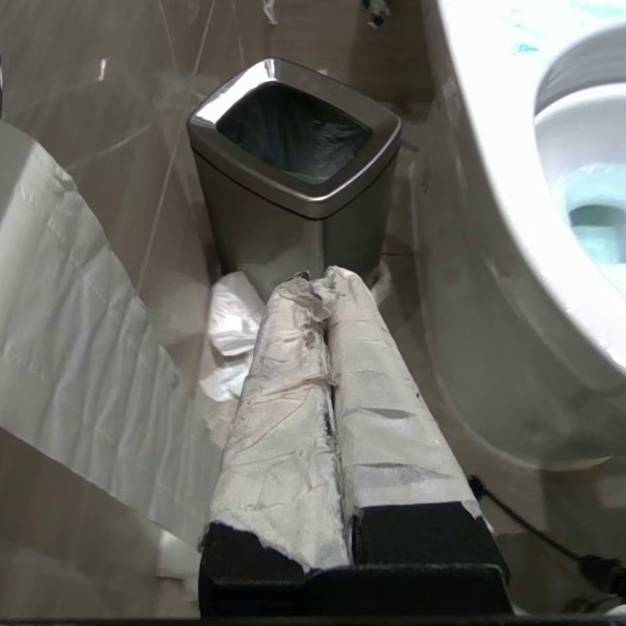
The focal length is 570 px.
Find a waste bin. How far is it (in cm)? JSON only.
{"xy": [295, 137], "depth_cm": 74.7}
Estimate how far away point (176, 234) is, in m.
0.70
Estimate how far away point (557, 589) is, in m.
0.65
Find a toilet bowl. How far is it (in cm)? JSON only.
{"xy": [616, 183], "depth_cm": 62.3}
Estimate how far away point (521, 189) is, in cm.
42.9
